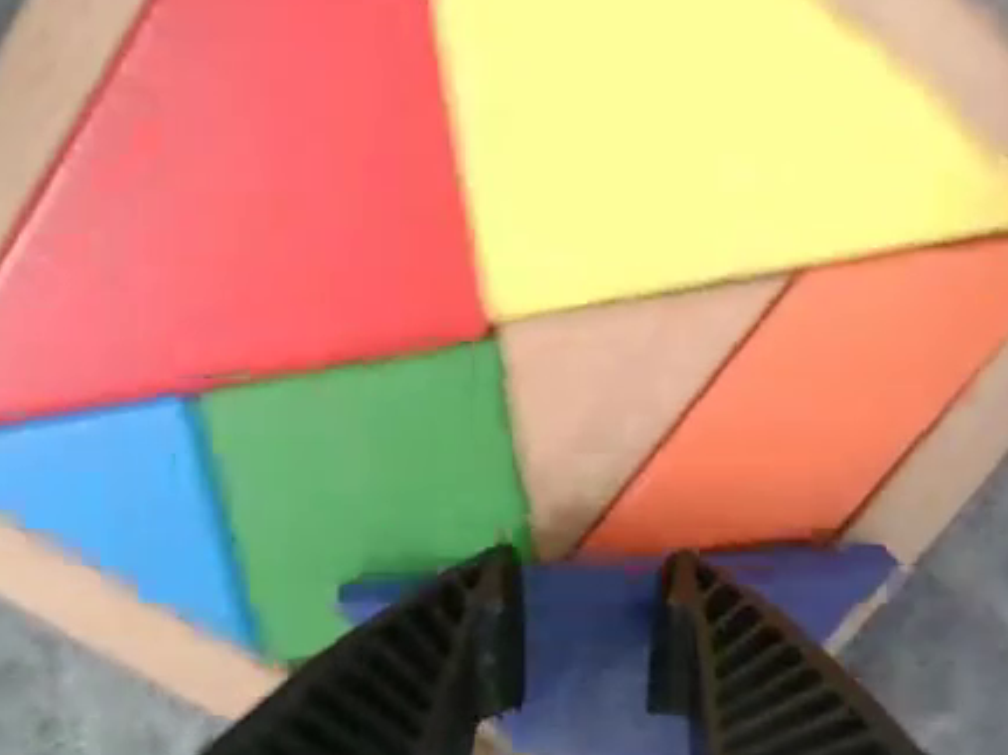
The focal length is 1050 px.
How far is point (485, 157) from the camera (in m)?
0.116
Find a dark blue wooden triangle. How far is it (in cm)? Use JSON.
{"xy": [588, 700], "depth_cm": 13.6}
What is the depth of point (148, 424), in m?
0.122
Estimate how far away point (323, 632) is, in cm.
13.1
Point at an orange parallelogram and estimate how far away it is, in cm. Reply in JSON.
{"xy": [822, 405], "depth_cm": 12.8}
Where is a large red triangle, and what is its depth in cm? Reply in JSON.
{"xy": [239, 183], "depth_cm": 11.5}
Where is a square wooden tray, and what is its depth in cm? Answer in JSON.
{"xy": [15, 136], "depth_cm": 11.5}
